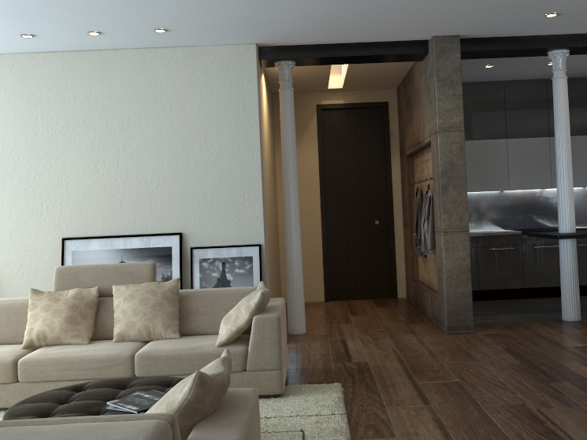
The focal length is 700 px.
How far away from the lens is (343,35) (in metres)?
6.80

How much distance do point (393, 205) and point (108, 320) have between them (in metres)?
5.40

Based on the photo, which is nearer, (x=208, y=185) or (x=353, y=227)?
(x=208, y=185)

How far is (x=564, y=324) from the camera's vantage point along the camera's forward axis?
7.14 metres

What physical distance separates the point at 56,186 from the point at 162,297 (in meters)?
2.40

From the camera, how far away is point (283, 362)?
4.94 meters

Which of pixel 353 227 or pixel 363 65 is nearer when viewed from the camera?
pixel 363 65

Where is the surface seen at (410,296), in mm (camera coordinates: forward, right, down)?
(9514, 1595, 1044)

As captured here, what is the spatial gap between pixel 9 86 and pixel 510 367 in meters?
5.41

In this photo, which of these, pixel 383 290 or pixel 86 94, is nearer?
pixel 86 94

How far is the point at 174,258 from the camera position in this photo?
6.96 metres

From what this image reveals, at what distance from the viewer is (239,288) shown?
5.61m

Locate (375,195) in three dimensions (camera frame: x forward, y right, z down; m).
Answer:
(9.96, 1.18, -0.35)

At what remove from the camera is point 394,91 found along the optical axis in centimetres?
985

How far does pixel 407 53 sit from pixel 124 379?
4651mm

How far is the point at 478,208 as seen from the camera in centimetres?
997

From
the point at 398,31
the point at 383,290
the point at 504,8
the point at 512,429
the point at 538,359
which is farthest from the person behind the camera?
the point at 383,290

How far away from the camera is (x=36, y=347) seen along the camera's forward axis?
17.2ft

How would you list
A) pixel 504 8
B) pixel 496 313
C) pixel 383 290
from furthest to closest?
pixel 383 290
pixel 496 313
pixel 504 8

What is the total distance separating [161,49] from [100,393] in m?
4.16

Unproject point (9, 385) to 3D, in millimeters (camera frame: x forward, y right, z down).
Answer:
(4840, -1916, 1118)

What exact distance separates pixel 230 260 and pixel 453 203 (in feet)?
7.53

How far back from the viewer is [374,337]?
23.0ft
